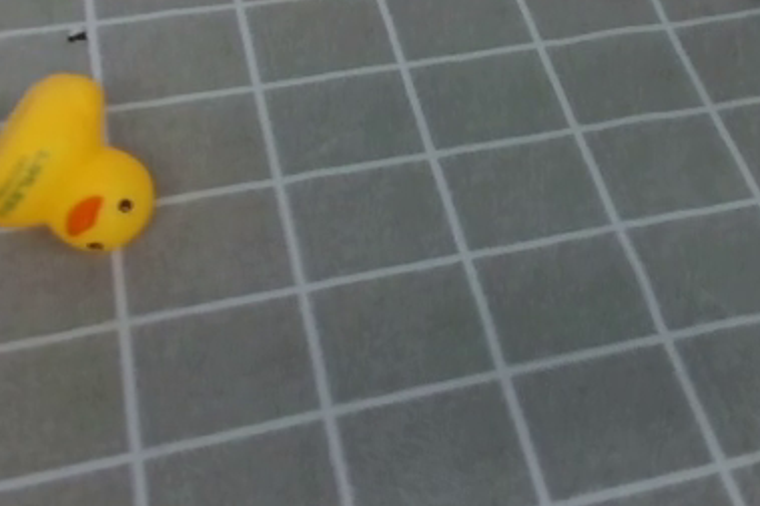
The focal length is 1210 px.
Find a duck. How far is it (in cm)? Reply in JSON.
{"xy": [51, 173], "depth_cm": 32.9}
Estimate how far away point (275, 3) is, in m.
0.429
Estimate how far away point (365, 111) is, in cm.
39.8
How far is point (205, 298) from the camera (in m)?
0.345
